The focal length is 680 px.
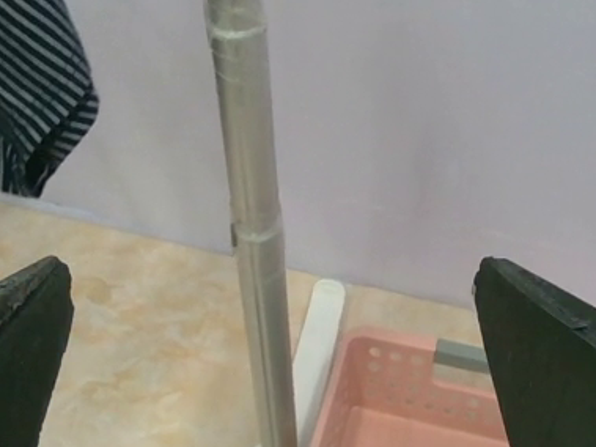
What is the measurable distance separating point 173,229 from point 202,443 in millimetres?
229

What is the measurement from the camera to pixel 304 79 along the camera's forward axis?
52.3 cm

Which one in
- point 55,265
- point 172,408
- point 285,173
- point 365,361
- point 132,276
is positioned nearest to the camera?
point 55,265

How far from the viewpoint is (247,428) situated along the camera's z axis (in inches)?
20.62

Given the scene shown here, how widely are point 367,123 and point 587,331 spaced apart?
43.9cm

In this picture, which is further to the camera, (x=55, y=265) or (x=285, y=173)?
(x=285, y=173)

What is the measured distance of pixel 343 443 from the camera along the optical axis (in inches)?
20.14

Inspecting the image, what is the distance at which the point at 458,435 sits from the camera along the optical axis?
20.36 inches

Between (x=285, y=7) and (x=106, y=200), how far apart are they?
0.974ft

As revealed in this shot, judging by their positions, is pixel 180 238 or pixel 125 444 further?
pixel 180 238

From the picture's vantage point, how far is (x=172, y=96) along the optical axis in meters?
0.574

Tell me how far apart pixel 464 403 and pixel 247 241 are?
0.265 meters

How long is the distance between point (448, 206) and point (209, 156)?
21.1 cm

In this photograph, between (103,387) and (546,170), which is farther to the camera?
(103,387)

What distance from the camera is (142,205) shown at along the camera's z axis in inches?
26.28

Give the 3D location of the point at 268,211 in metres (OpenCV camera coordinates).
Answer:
(-0.013, -0.006, 0.300)

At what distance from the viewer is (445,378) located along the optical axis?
48.8 centimetres

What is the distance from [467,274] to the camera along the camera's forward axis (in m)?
0.594

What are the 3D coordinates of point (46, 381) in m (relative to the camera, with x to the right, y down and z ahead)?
(-0.049, 0.030, 0.133)

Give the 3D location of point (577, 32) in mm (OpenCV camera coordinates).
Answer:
(184, -125, 438)

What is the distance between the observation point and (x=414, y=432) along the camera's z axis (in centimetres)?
51.9

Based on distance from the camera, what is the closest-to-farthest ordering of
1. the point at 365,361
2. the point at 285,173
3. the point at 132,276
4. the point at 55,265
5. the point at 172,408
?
the point at 55,265
the point at 365,361
the point at 172,408
the point at 285,173
the point at 132,276

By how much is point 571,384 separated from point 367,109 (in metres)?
0.433
